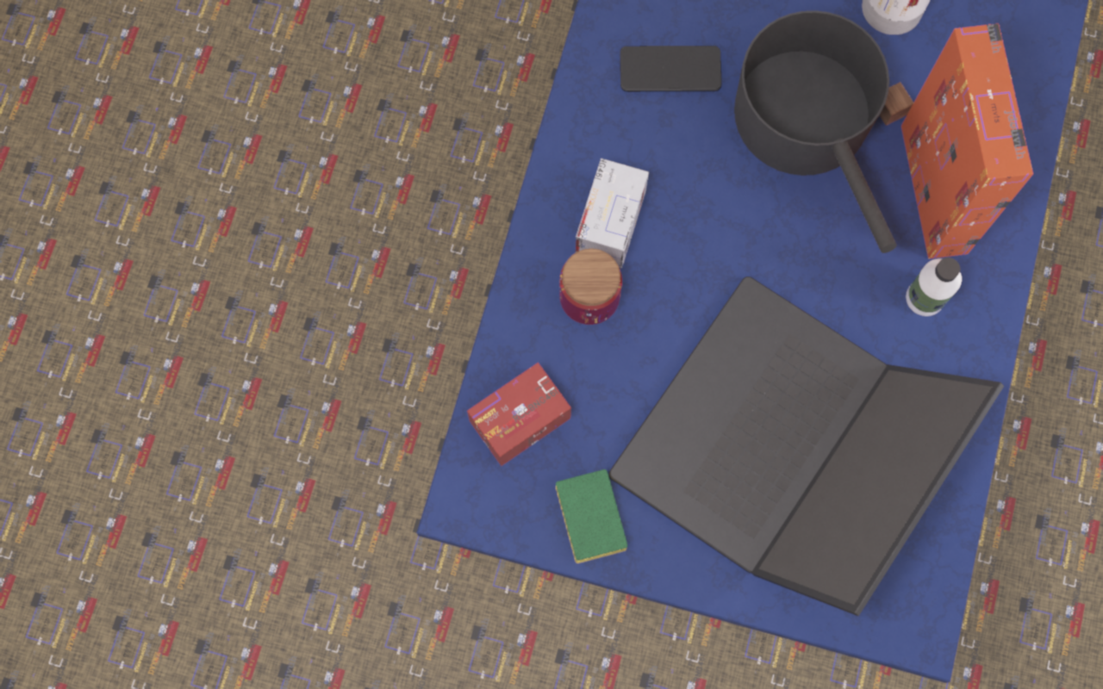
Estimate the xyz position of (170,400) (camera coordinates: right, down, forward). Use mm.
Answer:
(-688, 102, 2719)

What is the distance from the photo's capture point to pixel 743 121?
2099 millimetres

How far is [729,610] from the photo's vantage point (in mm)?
1966

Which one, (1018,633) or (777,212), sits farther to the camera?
(1018,633)

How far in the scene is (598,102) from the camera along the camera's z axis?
7.085 feet

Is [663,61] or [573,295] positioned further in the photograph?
[663,61]

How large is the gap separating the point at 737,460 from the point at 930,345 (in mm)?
316

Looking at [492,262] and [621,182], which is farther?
[492,262]

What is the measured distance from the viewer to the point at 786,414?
6.641ft

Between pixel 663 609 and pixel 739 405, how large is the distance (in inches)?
27.77

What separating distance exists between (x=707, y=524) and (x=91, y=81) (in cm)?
159.6

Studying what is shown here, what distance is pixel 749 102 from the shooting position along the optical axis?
2034mm

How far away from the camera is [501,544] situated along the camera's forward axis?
1989 millimetres

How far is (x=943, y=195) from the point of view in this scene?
6.538 feet

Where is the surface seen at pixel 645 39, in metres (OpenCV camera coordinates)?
(0.137, -0.443, 2.186)

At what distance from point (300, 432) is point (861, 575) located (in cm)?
121.8

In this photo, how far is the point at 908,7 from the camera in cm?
210.9
